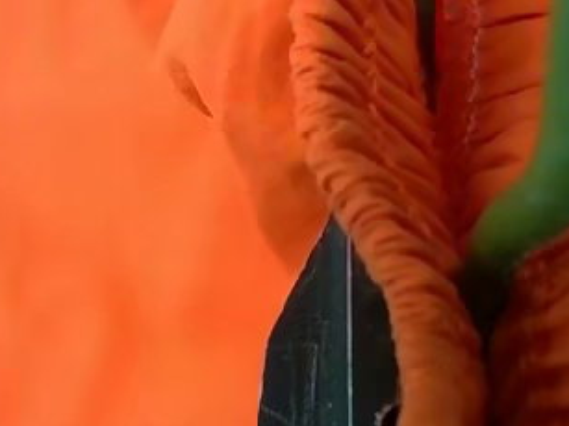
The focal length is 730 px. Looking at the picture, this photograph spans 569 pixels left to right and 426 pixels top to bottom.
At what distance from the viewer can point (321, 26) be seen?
6.9cm

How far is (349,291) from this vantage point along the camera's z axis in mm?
68

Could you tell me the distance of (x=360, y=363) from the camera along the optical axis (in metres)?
0.07

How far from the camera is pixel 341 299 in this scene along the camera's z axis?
6.8 cm
